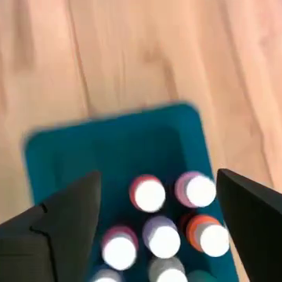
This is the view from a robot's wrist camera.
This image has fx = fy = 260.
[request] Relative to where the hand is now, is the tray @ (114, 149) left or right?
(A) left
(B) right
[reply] (A)
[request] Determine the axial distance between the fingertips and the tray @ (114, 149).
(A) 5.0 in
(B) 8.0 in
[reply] (B)
